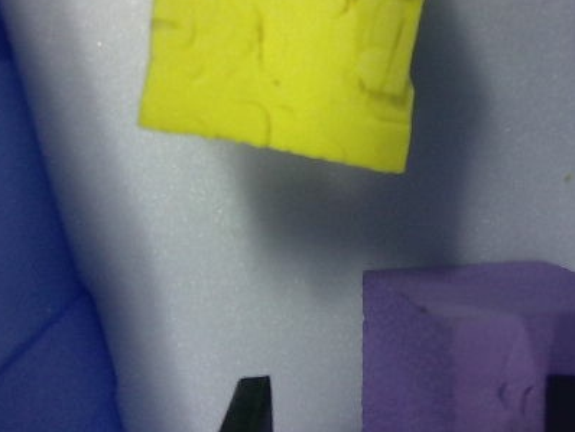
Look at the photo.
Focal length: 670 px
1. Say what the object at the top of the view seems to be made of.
Probably foam
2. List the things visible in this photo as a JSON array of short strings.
["yellow block", "purple block", "blue object at the left edge", "black gripper fingertips", "pale grey surface"]
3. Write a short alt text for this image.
Yellow and purple blocks on a pale surface
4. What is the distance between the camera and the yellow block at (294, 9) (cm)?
13.1 cm.
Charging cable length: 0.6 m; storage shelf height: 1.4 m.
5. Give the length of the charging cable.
0.6 m
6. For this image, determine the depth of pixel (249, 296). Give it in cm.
20.9 cm.
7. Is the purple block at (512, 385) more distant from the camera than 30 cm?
No.
